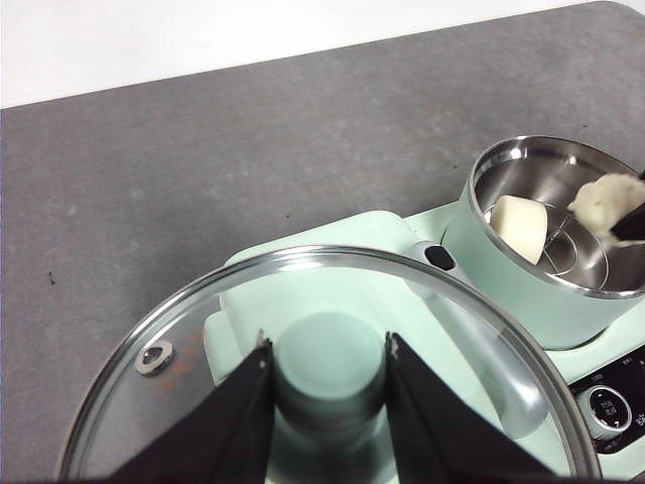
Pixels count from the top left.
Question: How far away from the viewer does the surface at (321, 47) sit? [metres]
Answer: Somewhere near 0.701 metres.

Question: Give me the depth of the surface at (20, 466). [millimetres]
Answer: It's 331 millimetres away.

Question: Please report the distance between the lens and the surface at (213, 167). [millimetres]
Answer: Close to 532 millimetres.

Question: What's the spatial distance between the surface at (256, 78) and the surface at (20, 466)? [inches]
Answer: ~20.4 inches

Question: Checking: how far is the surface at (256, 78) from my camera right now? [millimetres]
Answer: The surface at (256, 78) sits about 645 millimetres away.

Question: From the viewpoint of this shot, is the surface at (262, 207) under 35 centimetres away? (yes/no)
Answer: no

